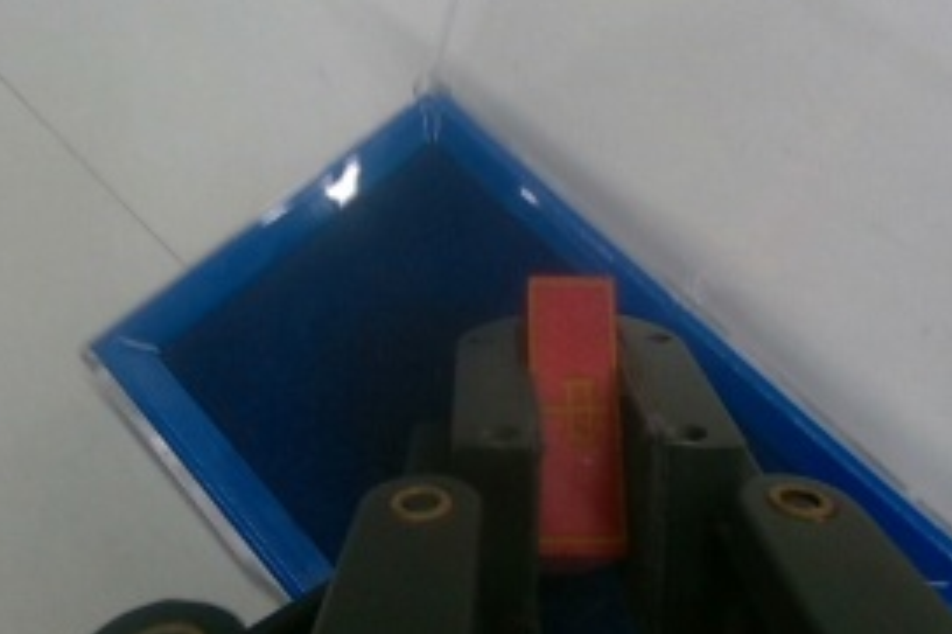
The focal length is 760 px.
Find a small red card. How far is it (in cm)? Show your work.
Location: (572, 408)
Endpoints: (570, 277), (580, 560)
Span in the image = √((580 − 570)² + (560 − 277)²) = 283 px
Real span ≈ 3.4 cm
Depth = focal length × real span / span in the image = 760 × 3.4 / 283 = 9.1 cm
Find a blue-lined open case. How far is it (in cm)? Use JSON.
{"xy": [334, 341], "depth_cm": 13.5}
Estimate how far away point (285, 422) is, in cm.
12.9
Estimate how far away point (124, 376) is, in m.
0.13
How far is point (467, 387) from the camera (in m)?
0.09
